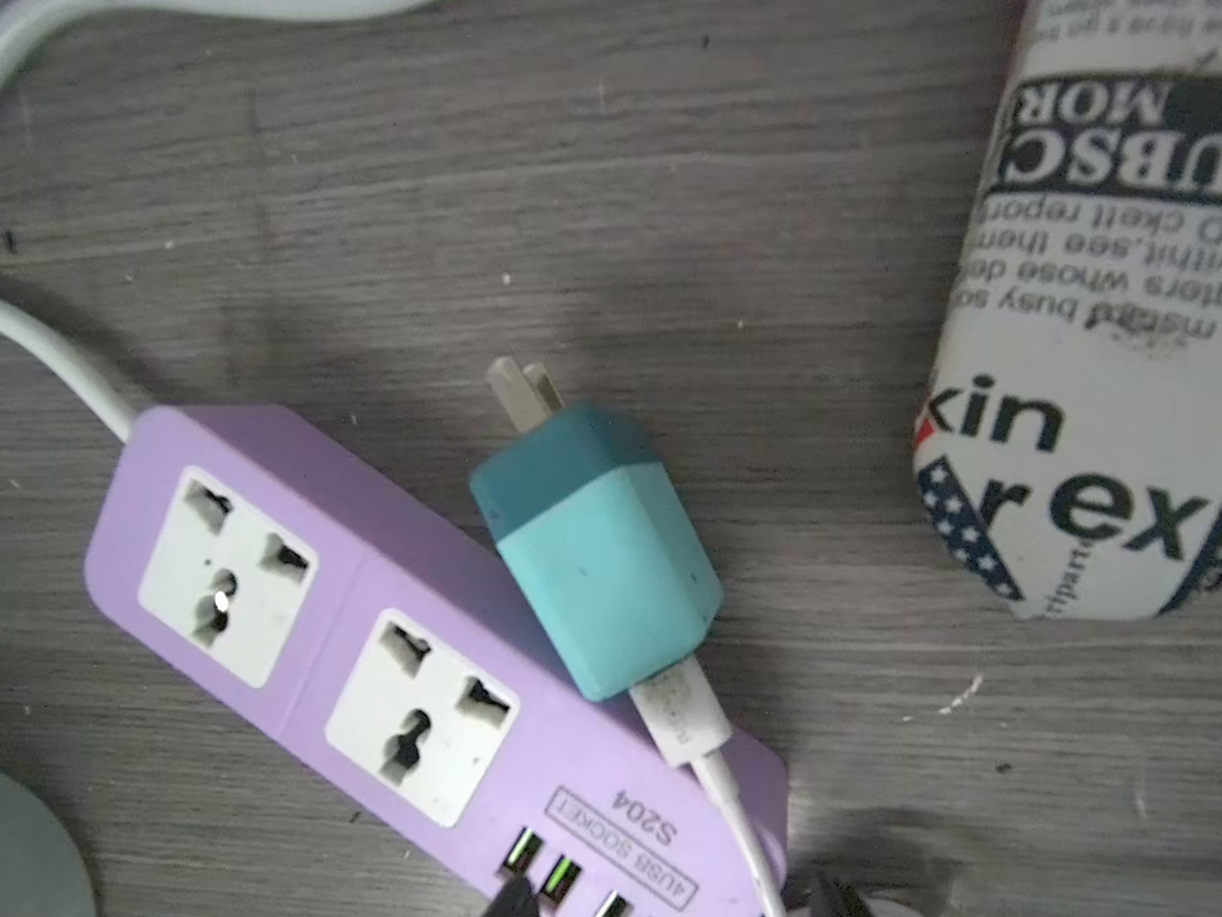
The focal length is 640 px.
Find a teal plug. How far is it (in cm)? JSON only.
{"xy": [576, 496], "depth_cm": 10.7}
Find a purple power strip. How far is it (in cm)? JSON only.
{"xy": [576, 779], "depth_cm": 12.6}
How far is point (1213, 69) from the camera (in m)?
0.087
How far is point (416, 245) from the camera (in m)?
0.146
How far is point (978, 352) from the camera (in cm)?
9.9
